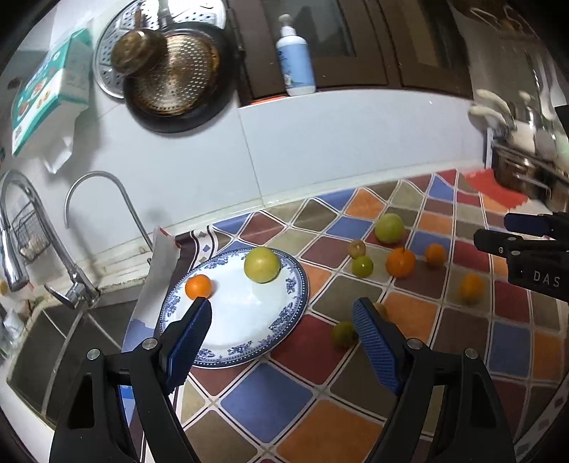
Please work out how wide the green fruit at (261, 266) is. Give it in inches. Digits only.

1.9

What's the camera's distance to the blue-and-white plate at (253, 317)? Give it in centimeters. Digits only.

26.2

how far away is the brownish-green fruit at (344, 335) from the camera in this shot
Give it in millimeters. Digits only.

193

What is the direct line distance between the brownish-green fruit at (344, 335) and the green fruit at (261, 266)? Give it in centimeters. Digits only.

14.5

